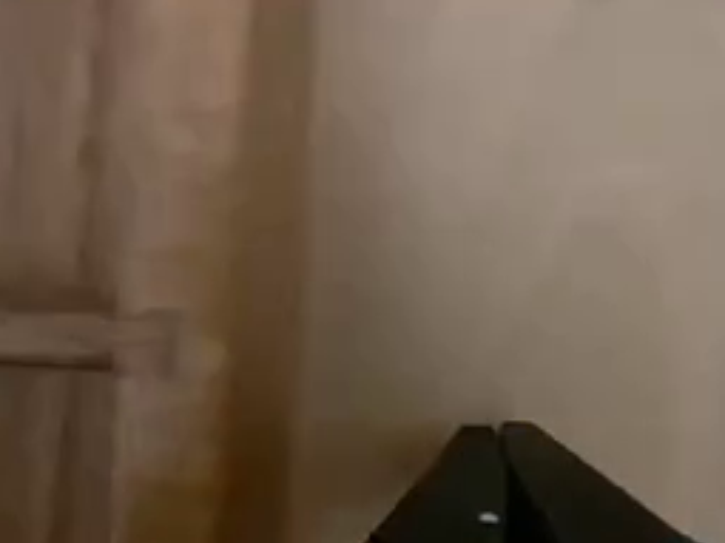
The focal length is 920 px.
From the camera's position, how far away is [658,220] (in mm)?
108

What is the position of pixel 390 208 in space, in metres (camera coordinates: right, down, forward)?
(0.003, -0.007, 0.108)

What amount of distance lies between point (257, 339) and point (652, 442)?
4.8cm

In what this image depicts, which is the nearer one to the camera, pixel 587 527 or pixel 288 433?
pixel 587 527

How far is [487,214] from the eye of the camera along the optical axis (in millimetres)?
108

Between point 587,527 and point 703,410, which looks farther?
point 703,410

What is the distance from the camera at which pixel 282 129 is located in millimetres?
107

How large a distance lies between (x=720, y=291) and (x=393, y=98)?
4.5 cm

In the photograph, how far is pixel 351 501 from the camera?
0.353 feet

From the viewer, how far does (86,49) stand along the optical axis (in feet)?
0.364

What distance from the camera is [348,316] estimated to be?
4.22 inches

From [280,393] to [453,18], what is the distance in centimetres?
4.8

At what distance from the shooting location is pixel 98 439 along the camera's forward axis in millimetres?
111

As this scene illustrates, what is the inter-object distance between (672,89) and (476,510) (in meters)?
0.058

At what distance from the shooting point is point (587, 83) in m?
0.109

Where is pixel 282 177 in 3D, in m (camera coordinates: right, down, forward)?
(-0.009, -0.011, 0.107)

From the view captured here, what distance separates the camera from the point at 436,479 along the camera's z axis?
86 mm

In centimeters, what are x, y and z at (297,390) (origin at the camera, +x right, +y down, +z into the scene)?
(-0.8, 1.4, 10.7)

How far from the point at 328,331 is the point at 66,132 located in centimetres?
3.9

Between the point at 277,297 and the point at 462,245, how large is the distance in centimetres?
2.2

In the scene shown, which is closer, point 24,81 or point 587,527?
point 587,527
